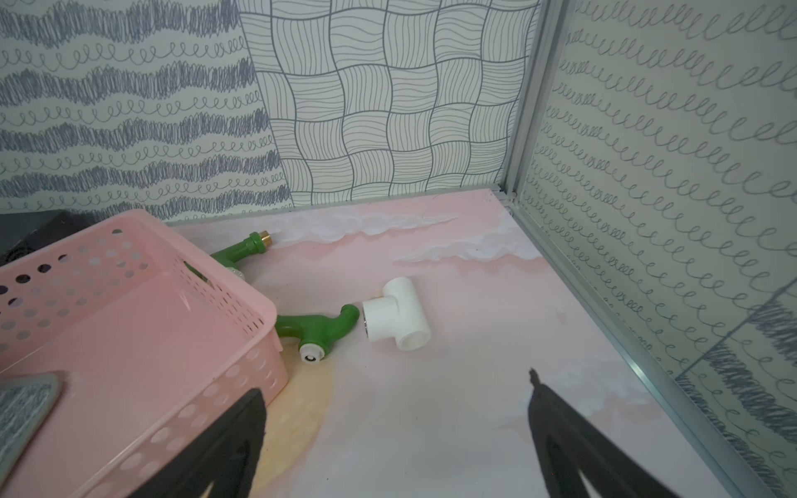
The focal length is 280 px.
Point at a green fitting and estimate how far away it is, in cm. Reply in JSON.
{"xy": [316, 330], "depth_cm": 27.0}
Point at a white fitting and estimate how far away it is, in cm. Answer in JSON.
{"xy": [394, 315], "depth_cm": 26.6}
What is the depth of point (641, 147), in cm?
29.8
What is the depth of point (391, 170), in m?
0.512
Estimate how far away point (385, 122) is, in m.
0.466
